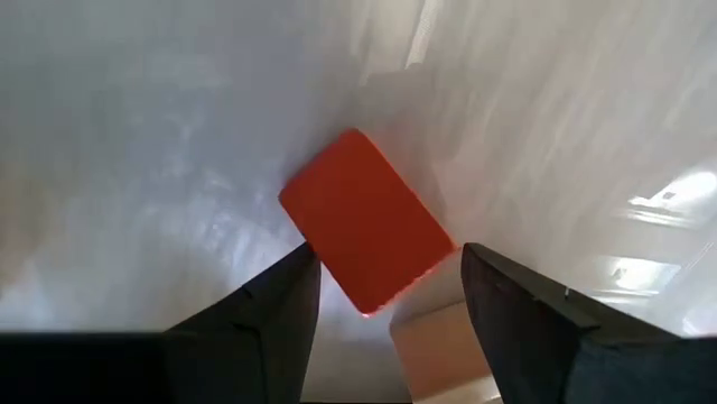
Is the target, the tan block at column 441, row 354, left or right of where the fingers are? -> From what I can see, right.
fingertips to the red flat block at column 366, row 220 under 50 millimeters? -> yep
